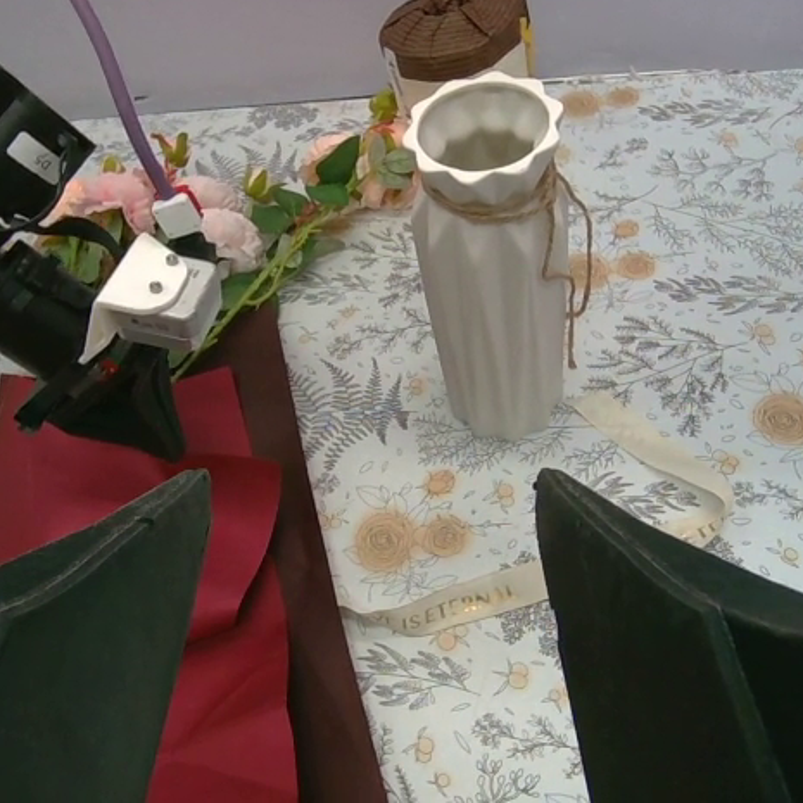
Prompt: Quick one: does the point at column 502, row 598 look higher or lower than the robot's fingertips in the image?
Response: Lower

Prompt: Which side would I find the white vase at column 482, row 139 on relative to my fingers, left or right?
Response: Right

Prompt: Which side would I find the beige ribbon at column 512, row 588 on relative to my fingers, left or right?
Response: Right

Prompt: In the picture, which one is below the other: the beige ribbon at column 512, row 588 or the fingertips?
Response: The beige ribbon at column 512, row 588

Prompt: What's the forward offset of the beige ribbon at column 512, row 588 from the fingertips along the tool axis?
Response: About 102 mm

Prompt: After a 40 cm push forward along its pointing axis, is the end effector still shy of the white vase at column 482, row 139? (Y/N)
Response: N

